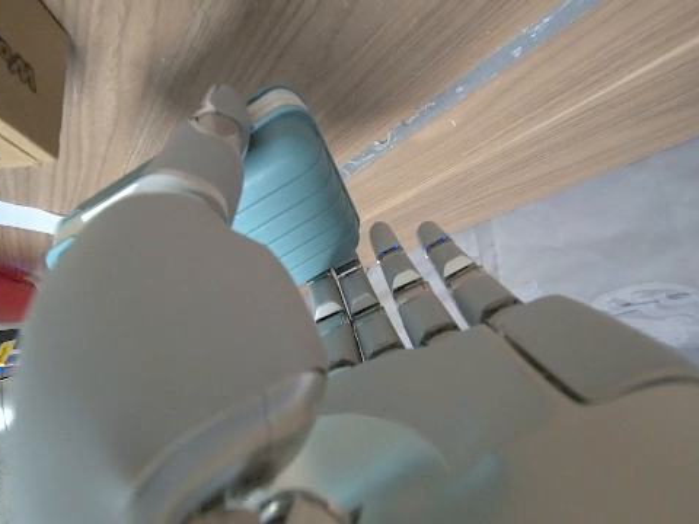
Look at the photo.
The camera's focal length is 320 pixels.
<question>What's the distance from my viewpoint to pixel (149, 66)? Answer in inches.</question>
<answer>approximately 7.0 inches</answer>
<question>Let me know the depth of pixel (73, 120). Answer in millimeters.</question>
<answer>approximately 204 millimeters</answer>
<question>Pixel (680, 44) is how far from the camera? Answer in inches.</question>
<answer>approximately 8.7 inches</answer>
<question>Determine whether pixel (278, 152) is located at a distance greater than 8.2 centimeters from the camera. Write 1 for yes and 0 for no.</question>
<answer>1</answer>
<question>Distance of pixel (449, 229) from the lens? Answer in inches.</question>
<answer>approximately 19.3 inches</answer>
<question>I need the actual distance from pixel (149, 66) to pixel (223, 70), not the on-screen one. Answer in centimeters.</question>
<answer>approximately 3.9 centimeters</answer>
